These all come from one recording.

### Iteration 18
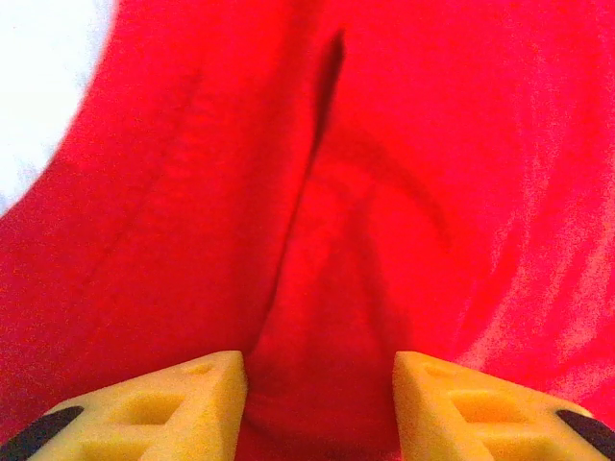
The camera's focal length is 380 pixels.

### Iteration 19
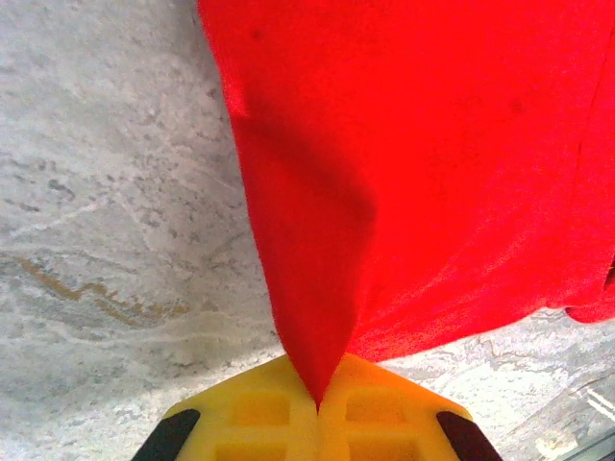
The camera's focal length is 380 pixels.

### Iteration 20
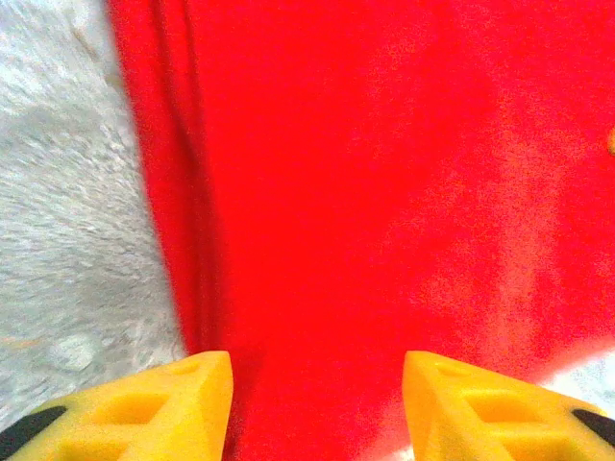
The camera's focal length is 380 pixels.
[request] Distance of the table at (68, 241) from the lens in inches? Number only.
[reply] 4.3
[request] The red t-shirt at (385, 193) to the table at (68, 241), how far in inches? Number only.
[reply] 4.4
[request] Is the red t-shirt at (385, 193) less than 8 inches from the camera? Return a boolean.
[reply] True
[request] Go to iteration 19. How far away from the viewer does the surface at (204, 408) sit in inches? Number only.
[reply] 2.5
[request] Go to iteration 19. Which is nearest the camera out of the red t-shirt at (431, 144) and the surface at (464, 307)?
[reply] red t-shirt at (431, 144)
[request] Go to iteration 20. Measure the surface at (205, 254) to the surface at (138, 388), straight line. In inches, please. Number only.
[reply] 2.2
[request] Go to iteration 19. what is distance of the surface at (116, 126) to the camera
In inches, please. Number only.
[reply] 2.6
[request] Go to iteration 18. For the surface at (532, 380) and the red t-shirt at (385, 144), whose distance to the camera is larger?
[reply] surface at (532, 380)
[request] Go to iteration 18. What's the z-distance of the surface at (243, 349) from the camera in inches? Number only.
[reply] 3.7
